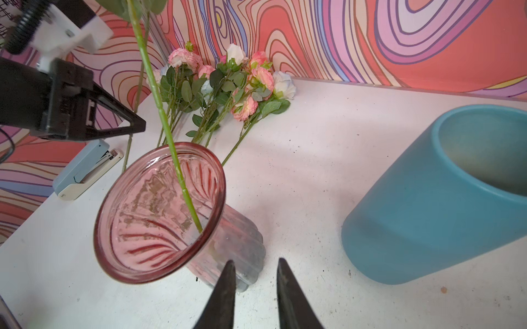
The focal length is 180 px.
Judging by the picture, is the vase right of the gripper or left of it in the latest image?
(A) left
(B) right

(A)

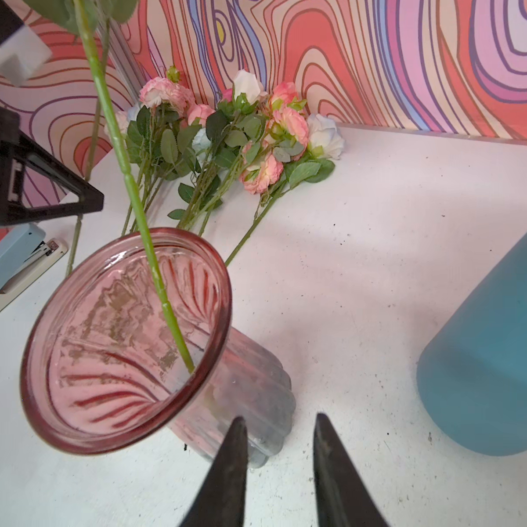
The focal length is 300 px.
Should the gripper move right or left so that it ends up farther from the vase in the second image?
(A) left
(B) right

(B)

